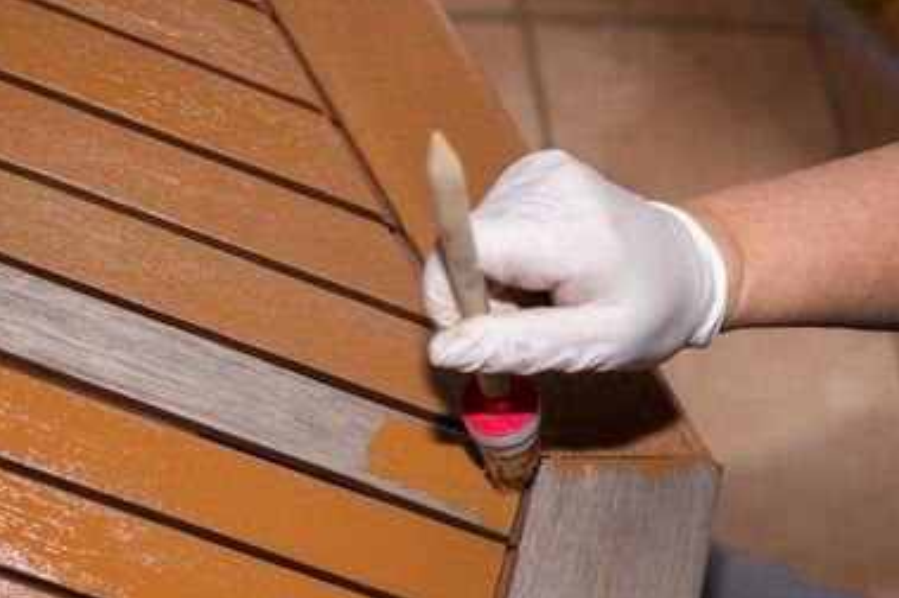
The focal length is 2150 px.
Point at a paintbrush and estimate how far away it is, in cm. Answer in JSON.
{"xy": [485, 392], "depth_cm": 93.7}
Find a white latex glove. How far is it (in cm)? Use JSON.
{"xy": [584, 274], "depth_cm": 96.1}
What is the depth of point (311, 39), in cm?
103.3
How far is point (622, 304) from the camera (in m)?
0.966
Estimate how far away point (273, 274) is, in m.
0.980
